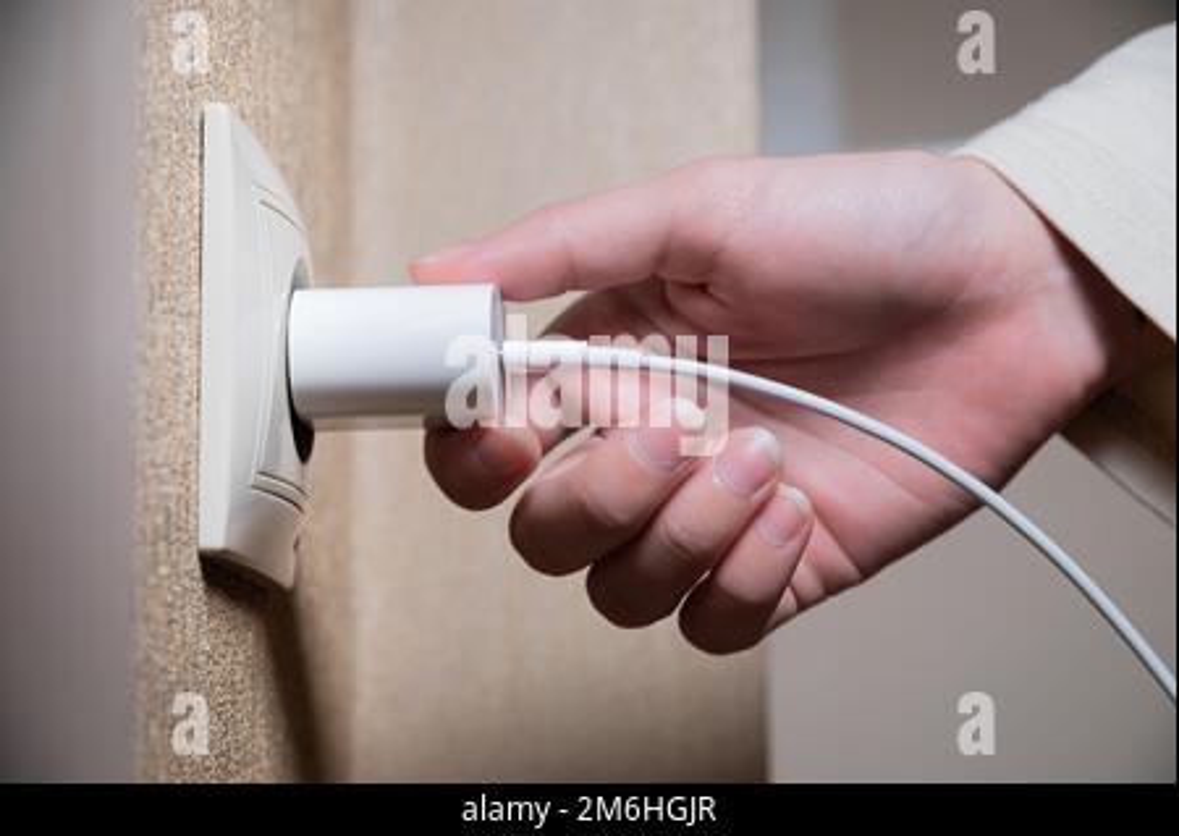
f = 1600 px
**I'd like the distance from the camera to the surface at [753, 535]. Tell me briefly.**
Estimated at 34 cm.

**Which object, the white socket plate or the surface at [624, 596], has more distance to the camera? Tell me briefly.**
Looks like the surface at [624, 596].

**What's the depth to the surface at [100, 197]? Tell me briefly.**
Roughly 27 cm from the viewpoint.

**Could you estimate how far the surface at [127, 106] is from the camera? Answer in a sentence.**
It's roughly 27 cm from the lens.

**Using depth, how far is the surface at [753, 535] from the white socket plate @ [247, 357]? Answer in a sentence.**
They're about 12 cm apart.

